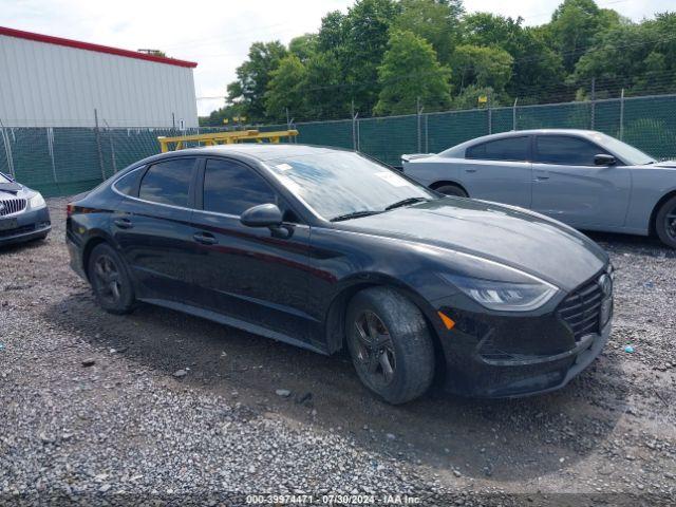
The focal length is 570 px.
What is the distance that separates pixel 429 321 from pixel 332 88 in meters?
53.0

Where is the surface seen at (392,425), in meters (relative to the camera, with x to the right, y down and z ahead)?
(0.30, 0.95, 3.14)

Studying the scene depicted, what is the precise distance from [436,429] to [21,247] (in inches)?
307

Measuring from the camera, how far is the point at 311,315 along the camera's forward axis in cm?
359

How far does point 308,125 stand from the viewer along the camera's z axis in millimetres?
20984

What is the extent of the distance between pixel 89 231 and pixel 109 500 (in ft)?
10.3

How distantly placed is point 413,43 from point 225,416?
146 feet

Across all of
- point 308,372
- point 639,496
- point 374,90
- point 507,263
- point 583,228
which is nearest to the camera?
point 639,496

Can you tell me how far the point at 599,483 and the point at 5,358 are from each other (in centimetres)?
407

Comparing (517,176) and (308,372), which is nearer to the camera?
(308,372)

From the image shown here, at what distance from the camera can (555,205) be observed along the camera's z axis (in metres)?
7.42

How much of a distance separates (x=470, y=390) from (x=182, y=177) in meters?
2.81

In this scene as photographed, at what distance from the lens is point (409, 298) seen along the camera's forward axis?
3164 millimetres

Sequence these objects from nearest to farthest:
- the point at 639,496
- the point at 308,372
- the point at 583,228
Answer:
1. the point at 639,496
2. the point at 308,372
3. the point at 583,228

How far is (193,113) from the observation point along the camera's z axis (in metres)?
32.8

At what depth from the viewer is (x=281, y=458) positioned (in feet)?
9.41

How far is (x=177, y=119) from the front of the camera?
31250 millimetres

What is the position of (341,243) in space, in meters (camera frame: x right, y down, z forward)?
(0.02, -0.06, 3.44)

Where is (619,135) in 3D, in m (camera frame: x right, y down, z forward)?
(7.24, -3.03, 14.56)

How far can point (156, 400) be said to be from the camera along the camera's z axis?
3.53 meters

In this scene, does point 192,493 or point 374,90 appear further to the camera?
point 374,90

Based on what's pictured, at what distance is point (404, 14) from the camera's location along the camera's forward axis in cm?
5825

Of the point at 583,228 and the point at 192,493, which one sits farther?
the point at 583,228
